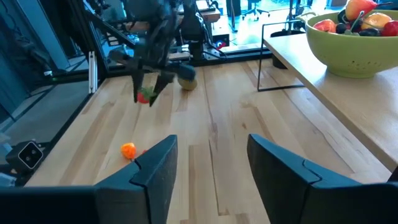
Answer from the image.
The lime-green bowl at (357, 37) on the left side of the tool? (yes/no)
No
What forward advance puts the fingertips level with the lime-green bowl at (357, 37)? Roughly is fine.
Approximately 0.15 m
